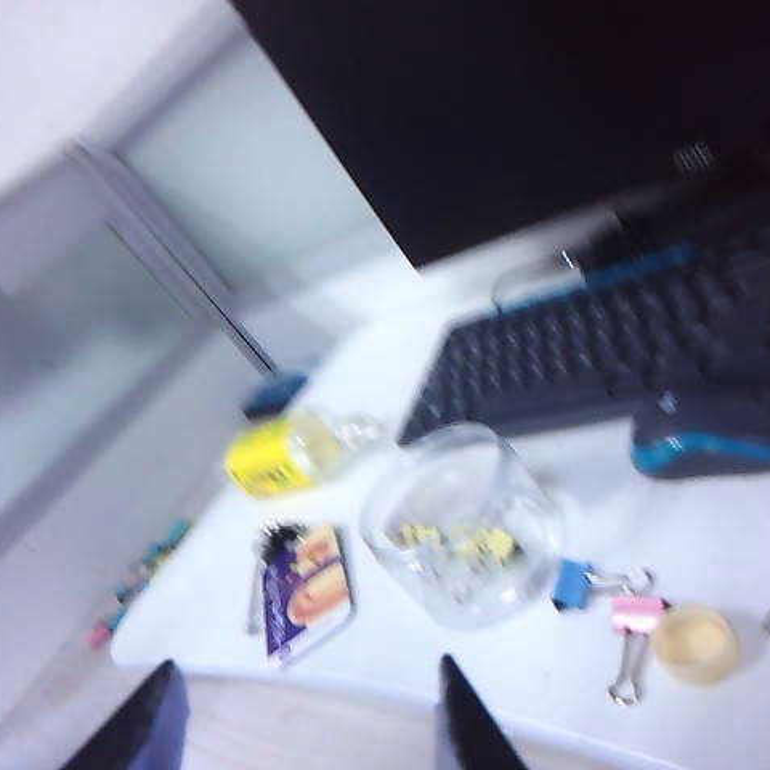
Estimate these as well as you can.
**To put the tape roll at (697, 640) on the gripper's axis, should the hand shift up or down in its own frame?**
Down.

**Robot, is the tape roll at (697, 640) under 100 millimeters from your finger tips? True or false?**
False.

